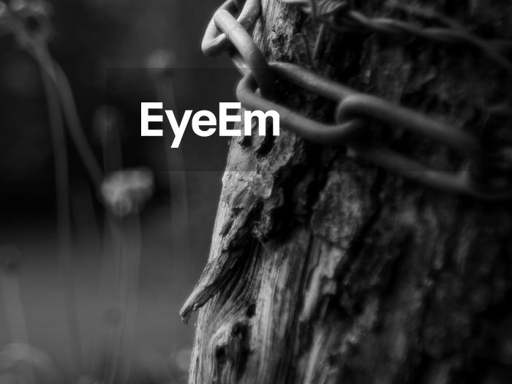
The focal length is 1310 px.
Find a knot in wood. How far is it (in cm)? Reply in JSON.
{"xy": [228, 359], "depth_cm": 60.7}
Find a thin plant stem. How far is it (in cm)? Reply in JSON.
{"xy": [62, 205], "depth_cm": 97.9}
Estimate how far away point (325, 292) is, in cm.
57.8
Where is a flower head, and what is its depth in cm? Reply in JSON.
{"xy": [18, 20], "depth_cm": 94.1}
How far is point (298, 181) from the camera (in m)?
0.586
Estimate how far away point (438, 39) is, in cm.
55.3
